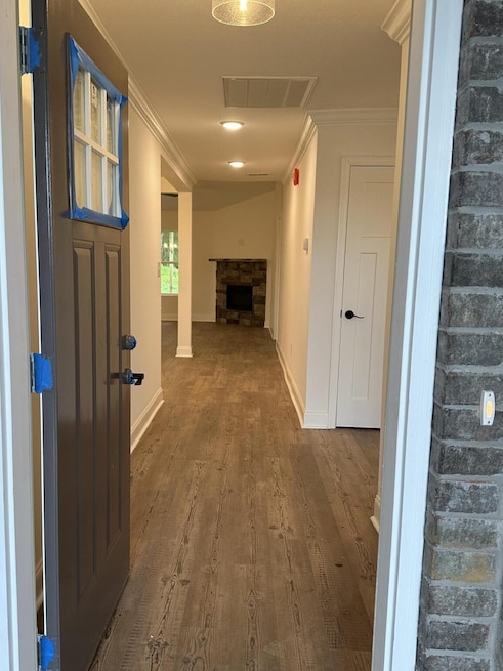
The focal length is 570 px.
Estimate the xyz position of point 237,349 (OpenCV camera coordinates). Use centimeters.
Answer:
(-22, 22, 861)

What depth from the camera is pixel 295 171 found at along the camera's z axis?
20.3 ft

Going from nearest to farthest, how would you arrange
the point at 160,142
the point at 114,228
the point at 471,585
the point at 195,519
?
the point at 471,585, the point at 114,228, the point at 195,519, the point at 160,142

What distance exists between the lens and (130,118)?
12.3ft

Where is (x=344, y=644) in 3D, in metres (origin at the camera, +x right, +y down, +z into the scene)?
(0.34, 1.12, 2.03)

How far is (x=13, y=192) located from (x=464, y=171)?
979 millimetres

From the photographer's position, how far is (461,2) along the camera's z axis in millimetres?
1173

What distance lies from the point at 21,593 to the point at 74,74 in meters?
1.39

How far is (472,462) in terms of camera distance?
3.98ft

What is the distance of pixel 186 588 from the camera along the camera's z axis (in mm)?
2340

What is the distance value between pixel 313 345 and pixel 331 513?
1.79 meters

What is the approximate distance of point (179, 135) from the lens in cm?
518

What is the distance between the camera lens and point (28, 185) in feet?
6.28

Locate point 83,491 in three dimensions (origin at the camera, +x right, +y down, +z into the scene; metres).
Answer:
(-0.52, 0.48, 1.72)

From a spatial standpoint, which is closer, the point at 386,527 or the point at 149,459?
the point at 386,527

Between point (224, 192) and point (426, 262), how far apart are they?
394 inches

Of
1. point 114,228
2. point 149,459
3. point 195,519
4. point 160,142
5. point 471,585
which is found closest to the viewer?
point 471,585

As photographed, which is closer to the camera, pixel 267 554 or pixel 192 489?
pixel 267 554

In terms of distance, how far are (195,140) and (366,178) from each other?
72.6 inches

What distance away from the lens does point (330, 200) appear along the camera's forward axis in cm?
450

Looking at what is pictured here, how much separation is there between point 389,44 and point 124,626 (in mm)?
2885

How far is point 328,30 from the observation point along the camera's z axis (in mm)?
2700

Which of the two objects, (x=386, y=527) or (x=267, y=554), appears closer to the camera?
(x=386, y=527)
